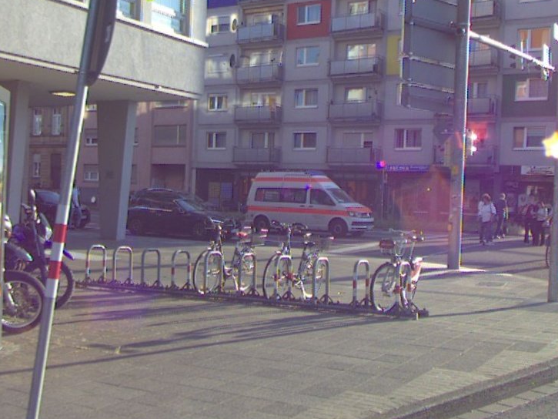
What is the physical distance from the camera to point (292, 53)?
175 ft

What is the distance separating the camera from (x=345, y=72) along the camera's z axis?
166 feet

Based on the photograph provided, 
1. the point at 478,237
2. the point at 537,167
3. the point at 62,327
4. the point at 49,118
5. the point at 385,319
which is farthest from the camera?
the point at 49,118

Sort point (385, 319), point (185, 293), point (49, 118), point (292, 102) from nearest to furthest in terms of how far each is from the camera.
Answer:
point (385, 319)
point (185, 293)
point (292, 102)
point (49, 118)

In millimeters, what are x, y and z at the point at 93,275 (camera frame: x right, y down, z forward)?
(-3485, 1189, 14126)

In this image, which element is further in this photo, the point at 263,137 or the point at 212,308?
the point at 263,137

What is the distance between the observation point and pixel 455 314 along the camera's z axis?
32.5ft

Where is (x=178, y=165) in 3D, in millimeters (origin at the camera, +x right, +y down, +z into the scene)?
(-8082, -3355, 60400)

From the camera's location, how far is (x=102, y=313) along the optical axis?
30.3 ft

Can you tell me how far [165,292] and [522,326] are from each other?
5204 mm

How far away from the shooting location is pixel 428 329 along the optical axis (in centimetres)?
854

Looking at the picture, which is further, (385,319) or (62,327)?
(385,319)

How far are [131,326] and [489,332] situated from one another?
388cm

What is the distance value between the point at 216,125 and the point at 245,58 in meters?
5.22

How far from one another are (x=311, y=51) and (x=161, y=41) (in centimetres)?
3815

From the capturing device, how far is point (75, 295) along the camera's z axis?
1097cm

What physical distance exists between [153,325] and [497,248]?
680 inches

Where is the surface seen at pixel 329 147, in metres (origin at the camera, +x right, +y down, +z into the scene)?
(3.31, -3.97, 51.23)

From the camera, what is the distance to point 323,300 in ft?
35.0

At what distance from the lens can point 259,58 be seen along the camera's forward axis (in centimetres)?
5537

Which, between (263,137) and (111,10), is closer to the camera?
(111,10)

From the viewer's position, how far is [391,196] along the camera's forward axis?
169ft

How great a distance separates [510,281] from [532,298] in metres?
2.58
